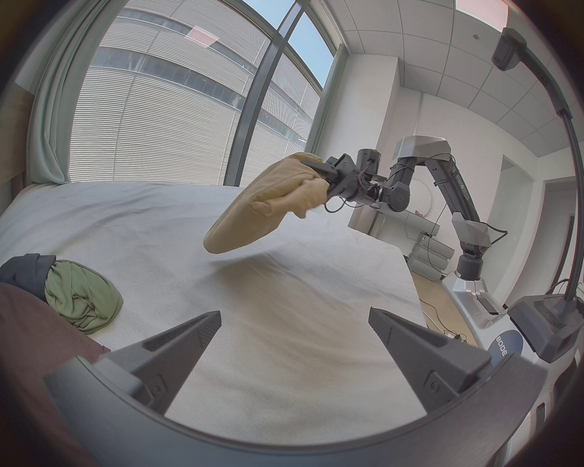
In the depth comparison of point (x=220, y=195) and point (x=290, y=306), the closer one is point (x=290, y=306).
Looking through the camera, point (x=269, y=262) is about 388 millimeters away.
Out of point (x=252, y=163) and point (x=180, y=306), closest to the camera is point (x=180, y=306).
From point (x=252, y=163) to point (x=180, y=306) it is 1582 millimeters.
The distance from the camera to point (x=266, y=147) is 1554 millimeters.
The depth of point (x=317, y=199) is 243 millimeters.
